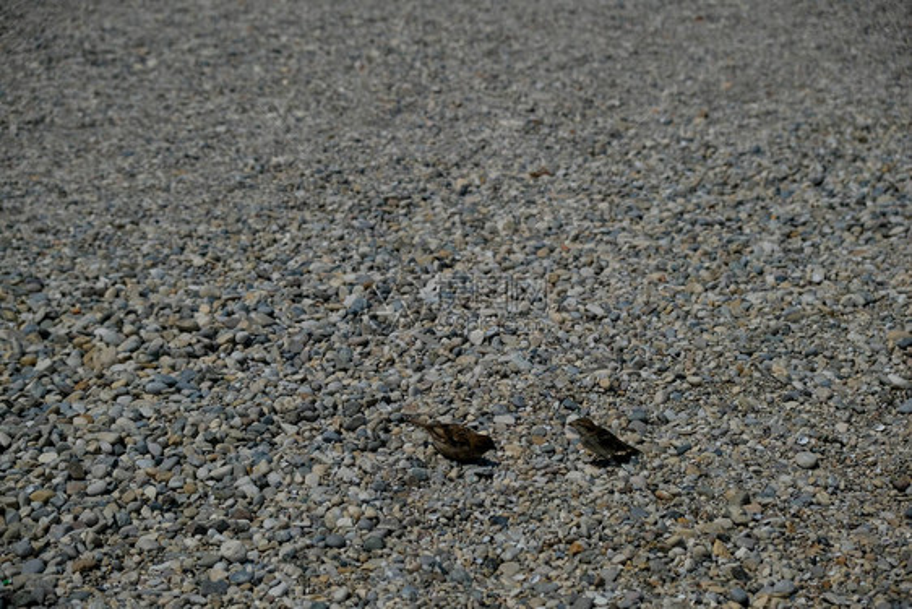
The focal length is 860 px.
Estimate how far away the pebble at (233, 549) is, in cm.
376.6
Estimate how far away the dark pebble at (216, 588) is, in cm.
360.7
